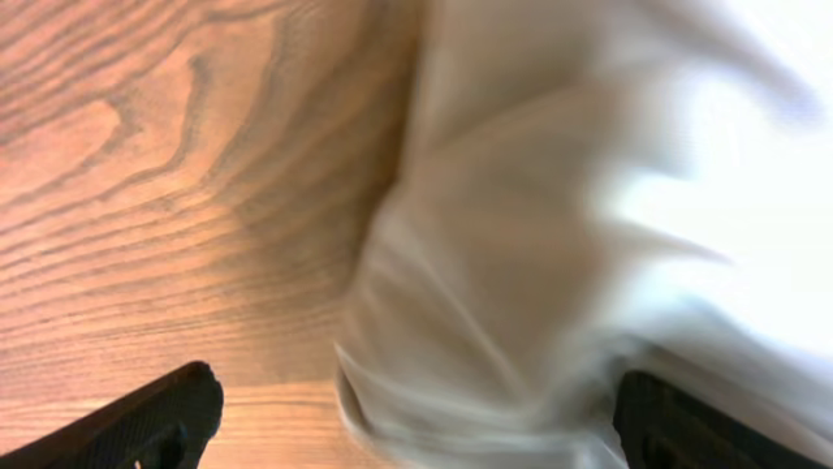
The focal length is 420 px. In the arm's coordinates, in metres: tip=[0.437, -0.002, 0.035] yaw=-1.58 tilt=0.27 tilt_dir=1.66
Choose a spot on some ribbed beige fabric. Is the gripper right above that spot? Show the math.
Ribbed beige fabric: at (487, 349)
Spot straight below the gripper: (444, 302)
Gap right in the image ~ 0.014 m
Gap up in the image ~ -0.012 m
Image right, in the arm's axes = (cos(yaw), sin(yaw)) = (cos(-1.58), sin(-1.58)) = (-0.009, -1.000)
Image up, in the arm's axes = (-sin(yaw), cos(yaw)) = (1.000, -0.009)
Move = gap right * image right + gap up * image up = 0.014 * (-0.009, -1.000) + (-0.012) * (1.000, -0.009) = (-0.012, -0.014) m
Goal = tip + move = (0.437, -0.002) + (-0.012, -0.014) = (0.425, -0.016) m
Distance to move = sqrt((-0.012)**2 + (-0.014)**2) = 0.018 m
Lined up (within 0.02 m)? 0.018 < 0.02, so yes
